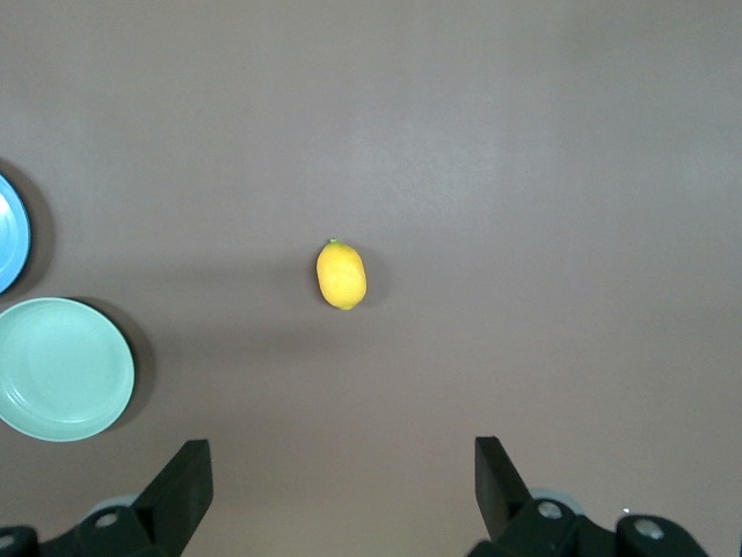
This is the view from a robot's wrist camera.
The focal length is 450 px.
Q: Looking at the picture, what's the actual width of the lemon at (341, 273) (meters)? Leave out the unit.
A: 0.058
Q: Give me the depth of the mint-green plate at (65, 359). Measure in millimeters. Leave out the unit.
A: 604
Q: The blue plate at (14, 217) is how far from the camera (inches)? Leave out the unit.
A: 22.2
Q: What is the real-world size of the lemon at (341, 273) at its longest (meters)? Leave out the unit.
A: 0.091
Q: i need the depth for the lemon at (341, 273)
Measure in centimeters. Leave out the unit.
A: 55.4
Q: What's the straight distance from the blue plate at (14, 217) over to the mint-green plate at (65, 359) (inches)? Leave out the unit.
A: 7.7
